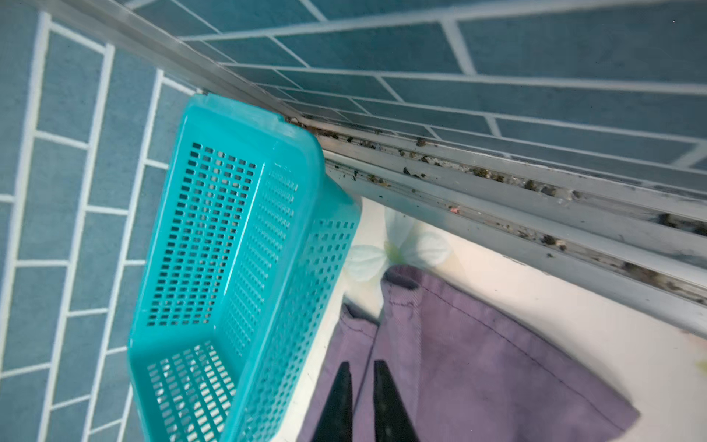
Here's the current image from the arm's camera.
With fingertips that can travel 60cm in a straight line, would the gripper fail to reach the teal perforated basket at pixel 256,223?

No

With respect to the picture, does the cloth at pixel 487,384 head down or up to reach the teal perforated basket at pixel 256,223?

Up

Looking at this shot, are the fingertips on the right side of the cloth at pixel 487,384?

No

